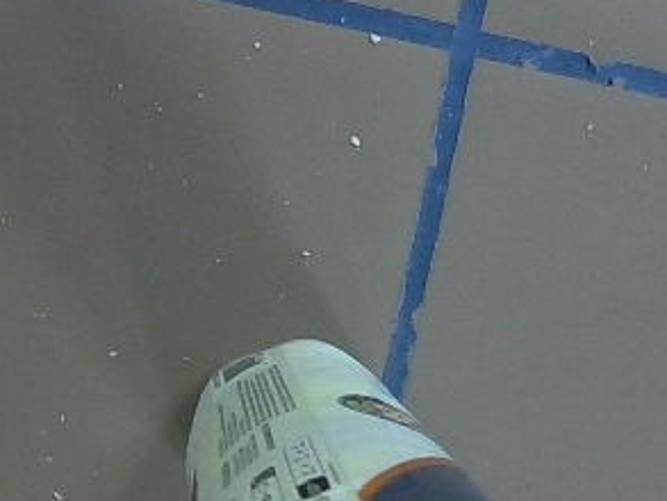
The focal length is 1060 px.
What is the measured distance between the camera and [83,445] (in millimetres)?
384

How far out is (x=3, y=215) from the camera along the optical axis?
14.71 inches

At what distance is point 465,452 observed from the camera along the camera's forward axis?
1.326ft

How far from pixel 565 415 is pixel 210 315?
0.464 ft

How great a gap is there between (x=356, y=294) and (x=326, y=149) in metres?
0.06

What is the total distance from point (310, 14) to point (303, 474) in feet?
0.68

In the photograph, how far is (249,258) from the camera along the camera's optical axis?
1.268 ft

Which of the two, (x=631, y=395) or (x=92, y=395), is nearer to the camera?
(x=92, y=395)

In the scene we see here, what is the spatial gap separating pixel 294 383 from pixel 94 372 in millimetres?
109

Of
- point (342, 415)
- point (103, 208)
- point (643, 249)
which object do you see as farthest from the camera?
point (643, 249)

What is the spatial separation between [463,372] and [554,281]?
0.160 ft

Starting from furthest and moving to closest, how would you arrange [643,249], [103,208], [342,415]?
[643,249] > [103,208] > [342,415]

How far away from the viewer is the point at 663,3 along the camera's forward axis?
399 millimetres

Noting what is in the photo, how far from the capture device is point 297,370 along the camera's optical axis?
32.7 cm

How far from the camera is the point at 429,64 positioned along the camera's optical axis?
389 millimetres

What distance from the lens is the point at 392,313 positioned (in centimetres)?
39.6

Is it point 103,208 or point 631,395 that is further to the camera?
point 631,395

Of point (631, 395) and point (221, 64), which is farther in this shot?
point (631, 395)

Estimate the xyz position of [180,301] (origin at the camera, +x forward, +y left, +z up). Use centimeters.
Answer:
(38.4, 5.6, -1.9)

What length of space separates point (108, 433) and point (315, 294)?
0.09 metres

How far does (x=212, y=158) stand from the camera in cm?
38.2

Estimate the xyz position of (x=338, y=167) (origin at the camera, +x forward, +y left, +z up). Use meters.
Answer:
(0.388, -0.002, 0.031)

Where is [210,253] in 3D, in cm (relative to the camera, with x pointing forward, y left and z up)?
(38.5, 4.5, -0.1)
